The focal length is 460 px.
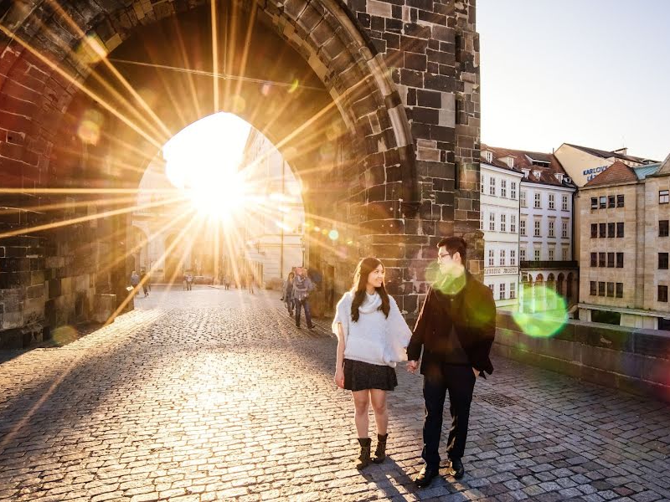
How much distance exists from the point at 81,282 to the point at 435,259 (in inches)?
344

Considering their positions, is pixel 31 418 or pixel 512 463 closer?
pixel 512 463

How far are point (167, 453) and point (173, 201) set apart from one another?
46786 millimetres

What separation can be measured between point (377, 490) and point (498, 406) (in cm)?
239

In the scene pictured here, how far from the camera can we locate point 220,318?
13.3 metres

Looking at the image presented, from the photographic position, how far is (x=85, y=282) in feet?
39.3

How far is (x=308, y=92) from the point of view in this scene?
12852mm

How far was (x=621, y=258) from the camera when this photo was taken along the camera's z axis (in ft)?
117

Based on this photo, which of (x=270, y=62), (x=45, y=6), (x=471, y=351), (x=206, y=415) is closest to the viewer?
(x=471, y=351)

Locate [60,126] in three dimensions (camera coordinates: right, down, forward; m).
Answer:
(-6.14, -2.79, 10.44)

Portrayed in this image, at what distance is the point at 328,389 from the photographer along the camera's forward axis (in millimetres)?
5660

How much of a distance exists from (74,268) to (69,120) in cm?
349

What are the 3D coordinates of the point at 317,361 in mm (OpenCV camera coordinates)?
(-267, 1751, 7244)

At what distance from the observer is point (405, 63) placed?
9.59 m

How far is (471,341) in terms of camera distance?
128 inches

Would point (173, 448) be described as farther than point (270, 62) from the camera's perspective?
No

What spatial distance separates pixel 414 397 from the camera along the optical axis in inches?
210

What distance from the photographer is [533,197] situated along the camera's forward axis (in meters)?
42.7

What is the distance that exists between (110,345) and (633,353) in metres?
8.38

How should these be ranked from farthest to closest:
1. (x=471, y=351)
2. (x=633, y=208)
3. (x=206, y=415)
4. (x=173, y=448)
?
1. (x=633, y=208)
2. (x=206, y=415)
3. (x=173, y=448)
4. (x=471, y=351)

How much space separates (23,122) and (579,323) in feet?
31.2

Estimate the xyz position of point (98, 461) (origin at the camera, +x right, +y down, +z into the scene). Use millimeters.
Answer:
(-1843, 1643, 3625)

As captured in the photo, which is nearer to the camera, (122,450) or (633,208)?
(122,450)
